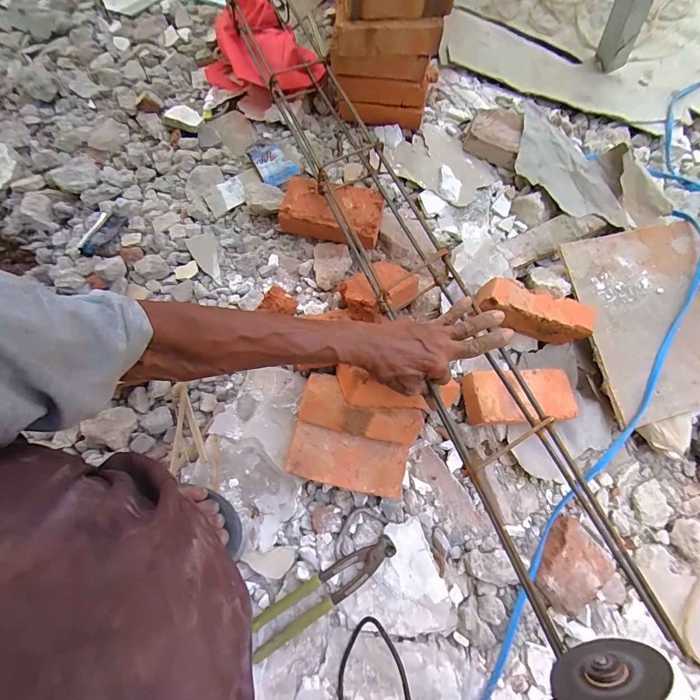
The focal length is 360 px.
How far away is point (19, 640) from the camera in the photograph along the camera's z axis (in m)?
0.098

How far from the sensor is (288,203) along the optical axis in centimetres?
59.8

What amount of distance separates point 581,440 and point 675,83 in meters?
0.797

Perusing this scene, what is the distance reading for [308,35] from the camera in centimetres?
78.2

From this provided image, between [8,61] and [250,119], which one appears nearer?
[250,119]

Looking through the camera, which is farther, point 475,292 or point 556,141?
point 556,141

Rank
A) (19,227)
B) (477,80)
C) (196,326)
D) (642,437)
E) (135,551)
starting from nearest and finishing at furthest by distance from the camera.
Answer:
1. (135,551)
2. (196,326)
3. (642,437)
4. (19,227)
5. (477,80)

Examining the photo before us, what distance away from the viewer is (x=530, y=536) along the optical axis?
1.747 ft

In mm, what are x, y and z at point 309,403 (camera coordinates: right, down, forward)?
(-52, 68, 466)

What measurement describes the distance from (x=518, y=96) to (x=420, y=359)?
2.210 ft

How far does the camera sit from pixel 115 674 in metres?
0.106

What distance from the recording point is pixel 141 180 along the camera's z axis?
67.4cm

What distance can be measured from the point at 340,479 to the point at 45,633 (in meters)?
0.400

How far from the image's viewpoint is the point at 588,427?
549mm

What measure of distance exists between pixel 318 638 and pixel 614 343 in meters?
0.596

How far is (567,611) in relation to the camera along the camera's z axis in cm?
47.9

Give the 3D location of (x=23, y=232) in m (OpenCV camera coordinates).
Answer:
(-0.576, -0.208, 0.644)

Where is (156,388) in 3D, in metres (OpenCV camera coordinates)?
(-0.284, 0.056, 0.536)

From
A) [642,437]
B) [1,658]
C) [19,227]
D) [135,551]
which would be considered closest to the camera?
[1,658]

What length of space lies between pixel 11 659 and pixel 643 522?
28.16 inches

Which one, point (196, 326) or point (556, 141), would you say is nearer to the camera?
point (196, 326)

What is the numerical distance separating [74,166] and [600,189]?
36.78 inches

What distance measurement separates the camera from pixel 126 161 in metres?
0.681
